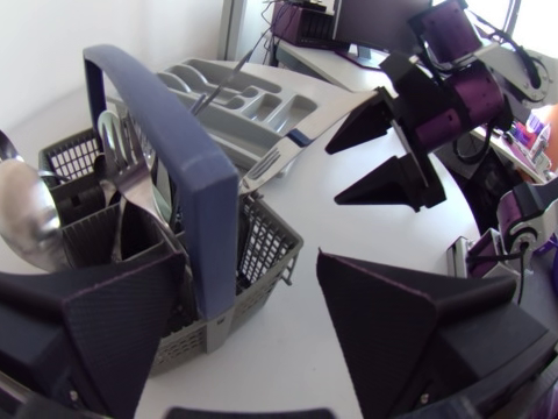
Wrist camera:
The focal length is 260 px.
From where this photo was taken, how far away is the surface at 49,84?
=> Maybe 0.393 meters.
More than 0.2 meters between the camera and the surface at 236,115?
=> Yes.
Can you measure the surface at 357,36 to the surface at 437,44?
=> Approximately 1.025 meters.
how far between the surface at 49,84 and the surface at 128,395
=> Just about 0.696 meters.
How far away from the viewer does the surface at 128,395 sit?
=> The depth is 0.055 meters.
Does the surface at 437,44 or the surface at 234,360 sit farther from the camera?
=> It would be the surface at 234,360.
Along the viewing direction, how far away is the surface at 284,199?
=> Roughly 0.371 meters from the viewpoint.
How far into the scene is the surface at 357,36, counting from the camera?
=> Estimated at 0.953 meters.
